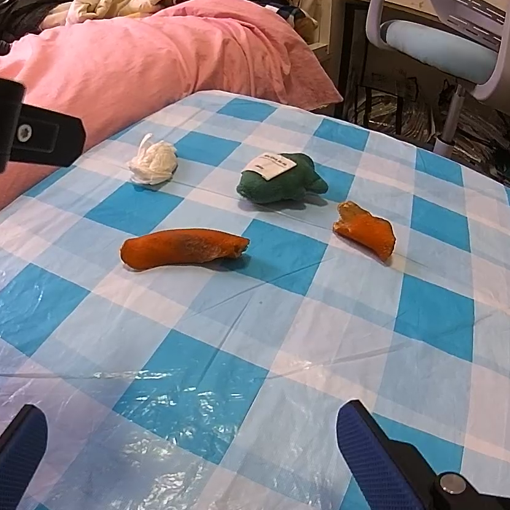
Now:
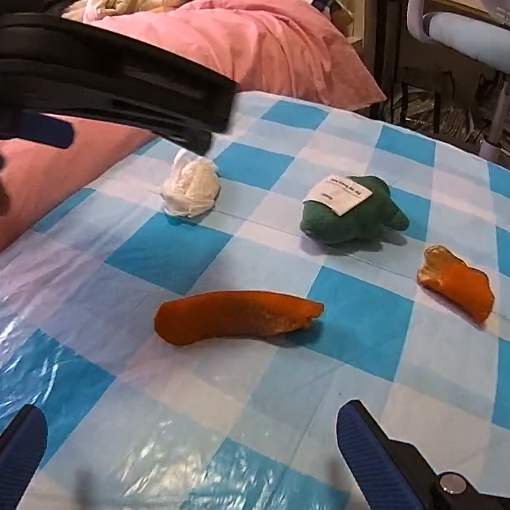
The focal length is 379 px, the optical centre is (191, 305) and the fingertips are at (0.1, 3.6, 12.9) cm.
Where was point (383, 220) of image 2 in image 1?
[305, 185]
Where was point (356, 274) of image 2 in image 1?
[281, 225]
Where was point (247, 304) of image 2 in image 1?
[189, 237]
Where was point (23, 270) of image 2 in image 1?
[17, 224]
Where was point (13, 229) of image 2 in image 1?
[8, 196]
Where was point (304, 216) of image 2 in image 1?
[240, 182]
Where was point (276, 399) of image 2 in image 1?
[210, 304]
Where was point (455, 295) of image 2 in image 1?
[361, 238]
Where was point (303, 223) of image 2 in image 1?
[239, 186]
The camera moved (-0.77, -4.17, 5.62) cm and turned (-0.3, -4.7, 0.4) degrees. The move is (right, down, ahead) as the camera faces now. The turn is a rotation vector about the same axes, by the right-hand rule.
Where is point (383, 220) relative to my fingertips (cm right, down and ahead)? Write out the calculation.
In image 1: (305, 185)
Lens distortion: too large to triangulate
Estimated depth ≈ 19.9 cm
Right of the camera ≈ 11.4 cm
Down from the camera ≈ -5.0 cm
Offset = (right, down, depth) - fingertips = (11.4, -5.0, 19.9) - (0.1, 3.6, 12.9) = (11.3, -8.6, 7.0) cm
If I closed now, would that point be between the fingertips? no
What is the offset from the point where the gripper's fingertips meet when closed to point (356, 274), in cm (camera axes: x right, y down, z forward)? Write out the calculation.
In image 1: (281, 225)
Lens distortion: large, but it mostly cancels out here
Corrected for the turn = (281, 225) rotated by (0.3, 4.7, -0.4) degrees = (314, 220)
Parallax in y = 220 - 274 = -54 px
Pixels from centre = 220 - 305 = -85 px
Depth = (focal length · move down - pixels from centre · move ahead) / parallax = (379 · (-4.17) - (-85) · 5.62) / (-54) = (-1580.43 - (-477.7)) / (-54) = -1102.73 / (-54) = 20.4 cm
Right of the camera ≈ 9.6 cm
Down from the camera ≈ -1.8 cm
Offset = (right, down, depth) - fingertips = (9.6, -1.8, 20.4) - (0.1, 3.6, 12.9) = (9.5, -5.4, 7.5) cm
If I closed now, would that point be between the fingertips? no
